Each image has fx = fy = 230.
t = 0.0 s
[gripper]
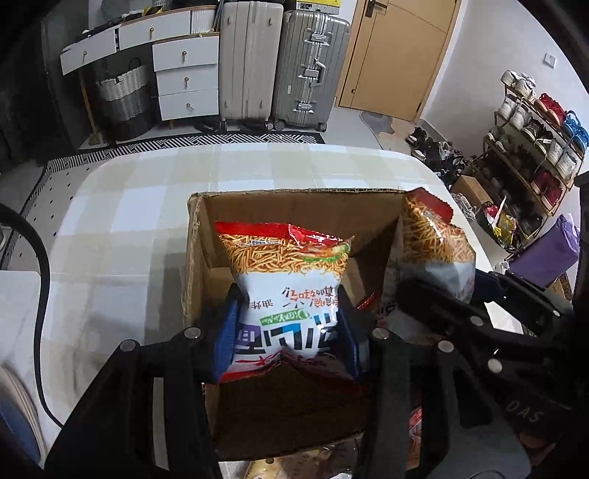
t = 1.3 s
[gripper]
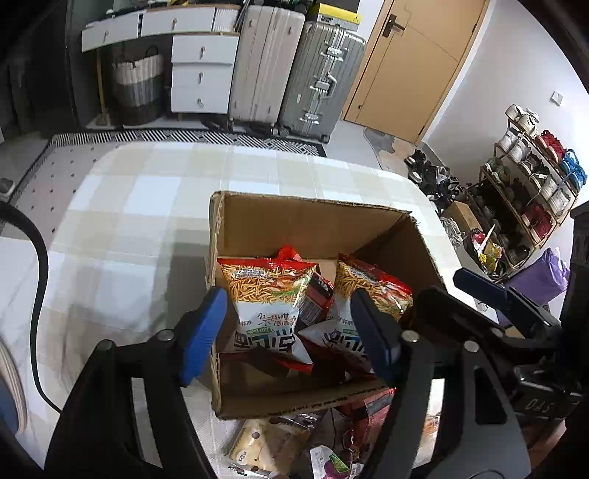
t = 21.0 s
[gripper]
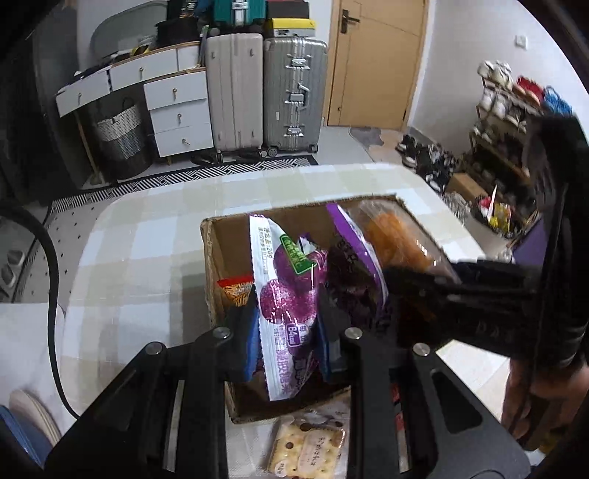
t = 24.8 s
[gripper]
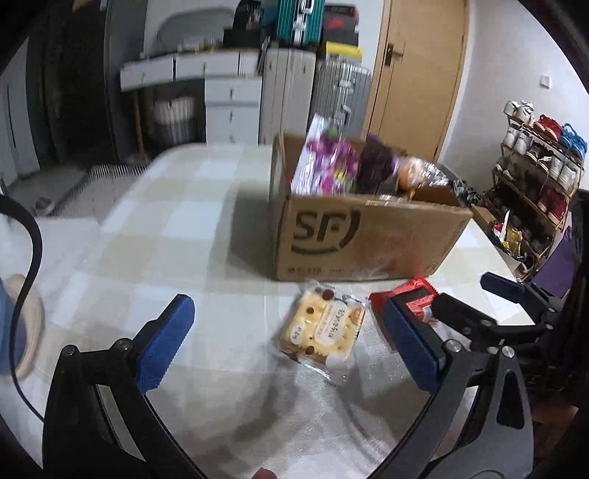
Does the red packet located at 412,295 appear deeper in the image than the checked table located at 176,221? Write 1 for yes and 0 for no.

0

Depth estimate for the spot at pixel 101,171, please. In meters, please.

1.506m

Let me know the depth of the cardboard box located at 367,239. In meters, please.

0.230m

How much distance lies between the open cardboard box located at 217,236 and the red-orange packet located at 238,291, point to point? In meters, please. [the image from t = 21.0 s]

0.061m

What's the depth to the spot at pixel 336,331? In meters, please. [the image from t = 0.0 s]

0.093m

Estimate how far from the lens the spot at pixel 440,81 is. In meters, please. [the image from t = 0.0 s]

1.656m

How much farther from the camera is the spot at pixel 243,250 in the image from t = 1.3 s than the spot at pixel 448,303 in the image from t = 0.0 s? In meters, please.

0.138m

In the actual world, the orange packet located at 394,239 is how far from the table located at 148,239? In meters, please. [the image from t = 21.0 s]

0.370m

